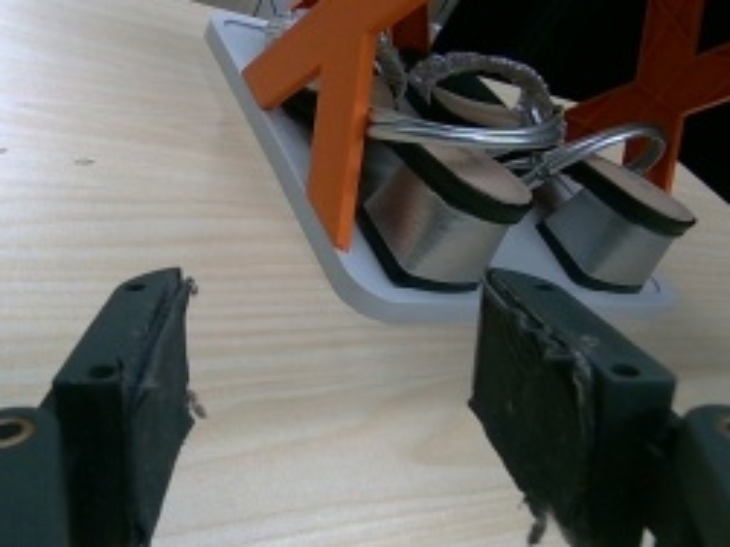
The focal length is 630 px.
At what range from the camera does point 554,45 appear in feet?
4.412

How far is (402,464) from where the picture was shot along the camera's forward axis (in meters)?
0.222

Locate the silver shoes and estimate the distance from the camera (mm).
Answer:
(443, 205), 264 mm

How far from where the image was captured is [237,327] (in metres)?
0.230

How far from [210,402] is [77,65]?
0.677 ft

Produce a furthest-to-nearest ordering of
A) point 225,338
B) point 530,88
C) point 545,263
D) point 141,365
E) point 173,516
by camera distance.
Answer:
1. point 530,88
2. point 545,263
3. point 225,338
4. point 173,516
5. point 141,365

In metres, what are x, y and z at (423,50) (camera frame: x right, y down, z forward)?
(0.042, -0.169, 0.488)

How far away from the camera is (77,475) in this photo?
6.7 cm

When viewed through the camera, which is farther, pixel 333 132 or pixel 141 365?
pixel 333 132

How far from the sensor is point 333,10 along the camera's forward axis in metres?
0.282

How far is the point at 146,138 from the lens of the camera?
0.289m

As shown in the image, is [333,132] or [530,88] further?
[530,88]

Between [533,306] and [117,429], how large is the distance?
58mm

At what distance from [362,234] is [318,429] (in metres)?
0.109

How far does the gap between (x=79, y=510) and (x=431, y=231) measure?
21.6cm

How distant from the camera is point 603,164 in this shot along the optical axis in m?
0.368

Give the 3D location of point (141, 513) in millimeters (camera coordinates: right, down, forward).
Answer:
(-26, 28, 70)

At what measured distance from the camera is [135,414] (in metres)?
0.068
